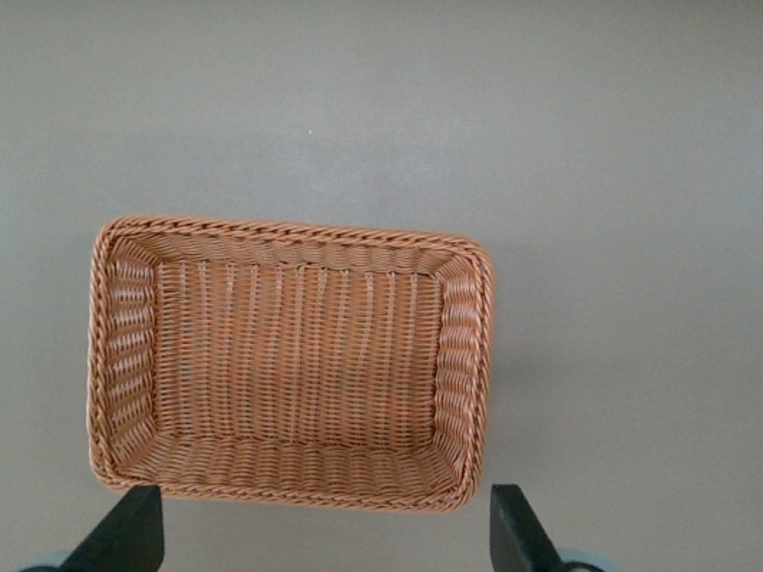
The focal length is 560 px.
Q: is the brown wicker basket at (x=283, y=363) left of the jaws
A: yes
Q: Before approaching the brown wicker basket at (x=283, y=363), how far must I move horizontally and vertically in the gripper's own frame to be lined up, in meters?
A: left by 0.067, down by 0.044
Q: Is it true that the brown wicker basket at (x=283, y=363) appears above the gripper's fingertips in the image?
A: yes
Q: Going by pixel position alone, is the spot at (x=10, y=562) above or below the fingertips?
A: below
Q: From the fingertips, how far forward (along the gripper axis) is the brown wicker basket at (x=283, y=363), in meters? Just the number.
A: 0.369
